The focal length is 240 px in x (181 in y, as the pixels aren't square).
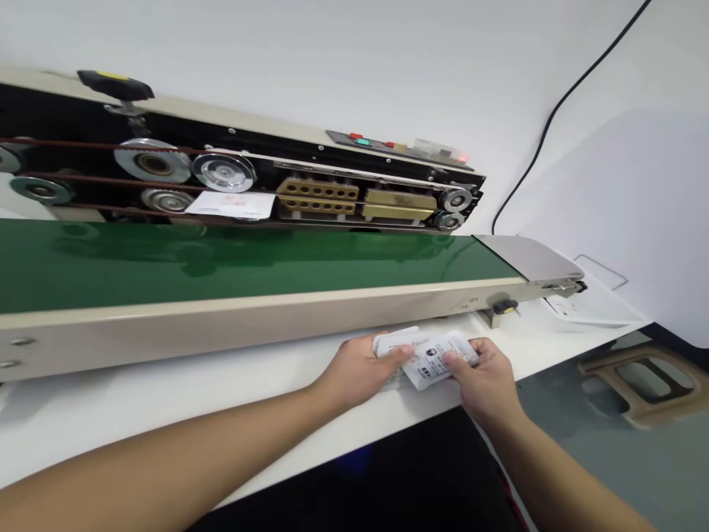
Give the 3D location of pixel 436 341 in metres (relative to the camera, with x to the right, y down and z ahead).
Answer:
(0.098, 0.120, 0.268)

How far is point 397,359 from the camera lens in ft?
0.829

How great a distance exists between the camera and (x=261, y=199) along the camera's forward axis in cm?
28.6

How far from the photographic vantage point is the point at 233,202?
26.7 cm

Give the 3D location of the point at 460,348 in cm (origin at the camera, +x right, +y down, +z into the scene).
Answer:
(12.7, 13.2, 26.2)

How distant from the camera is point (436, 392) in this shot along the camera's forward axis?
0.273 m

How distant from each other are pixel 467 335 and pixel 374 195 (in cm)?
32.7

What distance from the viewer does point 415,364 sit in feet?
0.896

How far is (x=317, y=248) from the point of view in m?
0.395

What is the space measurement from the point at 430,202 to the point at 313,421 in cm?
36.2

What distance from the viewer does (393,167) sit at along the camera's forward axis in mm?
353

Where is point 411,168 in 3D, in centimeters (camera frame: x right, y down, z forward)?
(8.8, -19.5, 34.7)

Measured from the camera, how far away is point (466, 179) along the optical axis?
0.365m

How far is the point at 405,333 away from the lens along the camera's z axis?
0.925 feet

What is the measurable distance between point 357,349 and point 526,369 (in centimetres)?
30.8
